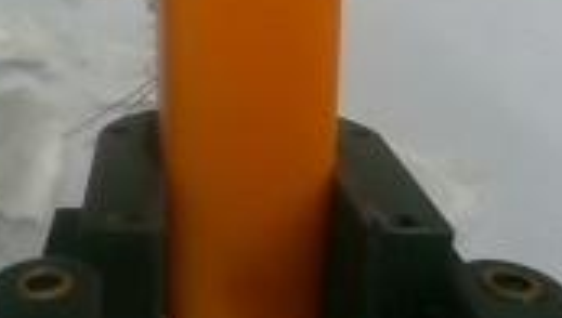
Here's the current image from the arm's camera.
Say which is more distant from the camera: pixel [206, 24] or pixel [105, 1]. Tell me briefly.
Of pixel [206, 24] and pixel [105, 1], the one farther from the camera is pixel [105, 1].

Along the viewing direction, how far away is pixel [297, 121]? Tell me briefly.
In this image, the depth of pixel [297, 121] is roughly 0.085 m.

How far away from the viewer does pixel [501, 228] sit? Tell me briefly.
Pixel [501, 228] sits 0.263 m from the camera.

From where the camera stands, is pixel [453, 40] or pixel [472, 248] closer? Tell me briefly.
Pixel [453, 40] and pixel [472, 248] differ in depth, and the closer of them is pixel [472, 248].

Does pixel [235, 66] sit beyond the 0.2 m mark from the camera? Yes or no?
No.

What's the distance between pixel [206, 24] and pixel [453, 40]? Tell me briefly.
A straight line from pixel [206, 24] to pixel [453, 40] would be 0.243 m long.

Find the real distance, not the image one, between pixel [297, 121] and pixel [235, 66]. Tell me briefly.
As the crow flies, pixel [297, 121] to pixel [235, 66] is 0.010 m.

